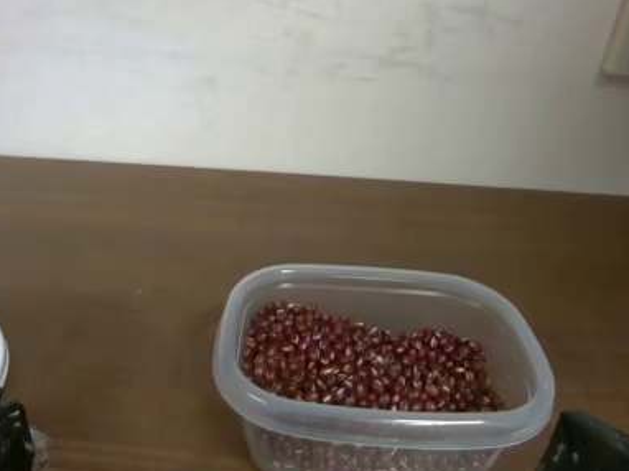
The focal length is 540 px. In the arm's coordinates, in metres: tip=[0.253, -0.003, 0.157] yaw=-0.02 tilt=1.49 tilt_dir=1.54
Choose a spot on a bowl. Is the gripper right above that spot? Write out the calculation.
Bowl: pixel (356, 450)
Where the gripper would land: below the image
Error right in the image ≈ 0.034 m
Error up in the image ≈ 0.099 m
Image right, in the arm's axes = (cos(yaw), sin(yaw)) = (cos(-0.02), sin(-0.02)) = (1.000, -0.020)
Image up, in the arm's axes = (-sin(yaw), cos(yaw)) = (0.020, 1.000)
Move = error right × image right + error up × image up = 0.034 × (1.000, -0.020) + 0.099 × (0.020, 1.000) = (0.036, 0.098) m
Goal = tip + move = (0.253, -0.003) + (0.036, 0.098) = (0.289, 0.095) m
Length of the move = √(0.036² + 0.098²) = 0.104 m
Lined up (within 0.02 m)? 0.104 ≥ 0.02, so no
